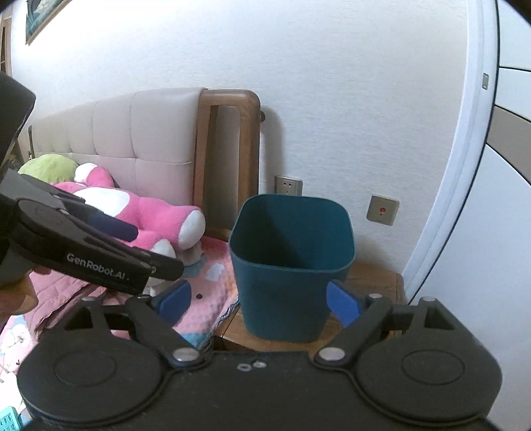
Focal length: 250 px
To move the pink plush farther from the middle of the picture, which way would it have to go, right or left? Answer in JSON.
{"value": "left"}

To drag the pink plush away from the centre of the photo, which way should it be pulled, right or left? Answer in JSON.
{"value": "left"}

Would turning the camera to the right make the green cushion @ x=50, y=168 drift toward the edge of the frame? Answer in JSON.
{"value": "yes"}

